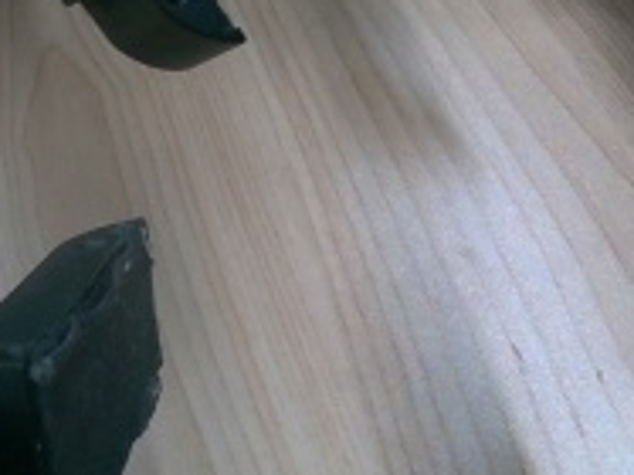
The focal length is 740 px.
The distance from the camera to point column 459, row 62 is 19.3 centimeters.
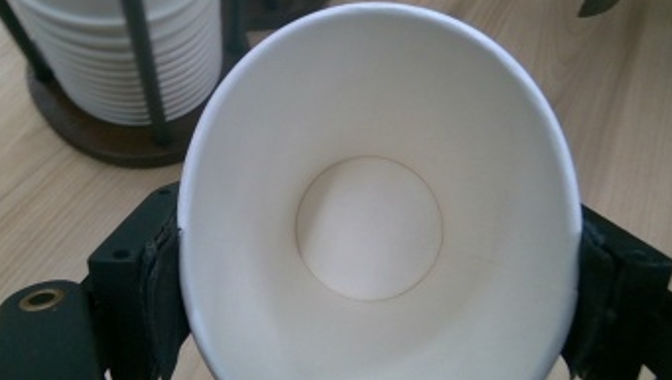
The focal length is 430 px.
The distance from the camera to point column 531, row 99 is 8.0 centimeters.
